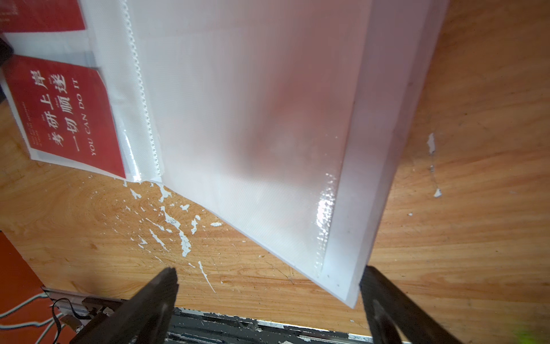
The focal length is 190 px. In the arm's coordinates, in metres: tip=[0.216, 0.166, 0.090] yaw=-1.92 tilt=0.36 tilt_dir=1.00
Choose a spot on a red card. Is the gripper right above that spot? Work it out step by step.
Red card: at (58, 92)
Spot straight below the gripper: (303, 197)
Error right in the picture ≈ -0.194 m
Error up in the picture ≈ 0.076 m
Picture right, in the arm's axes = (cos(yaw), sin(yaw)) = (cos(-1.92), sin(-1.92)) = (-0.342, -0.940)
Picture up, in the arm's axes = (-sin(yaw), cos(yaw)) = (0.940, -0.342)
Move = error right × picture right + error up × picture up = -0.194 × (-0.342, -0.940) + 0.076 × (0.940, -0.342) = (0.138, 0.156) m
Goal = tip + move = (0.216, 0.166) + (0.138, 0.156) = (0.354, 0.322) m
Length of the move = √(0.138² + 0.156²) = 0.208 m
Lined up (within 0.02 m)? 0.208 ≥ 0.02, so no
